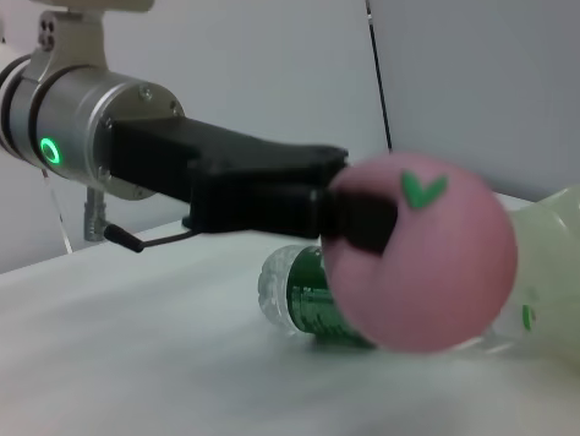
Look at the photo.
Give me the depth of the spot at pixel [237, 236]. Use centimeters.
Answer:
74.9 cm
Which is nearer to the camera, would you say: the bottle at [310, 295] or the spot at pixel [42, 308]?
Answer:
the bottle at [310, 295]
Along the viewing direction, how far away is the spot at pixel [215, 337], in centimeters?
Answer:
53.8 cm
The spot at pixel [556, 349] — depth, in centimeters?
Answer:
42.2 cm
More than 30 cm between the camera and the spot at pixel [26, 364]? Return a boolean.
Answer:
true
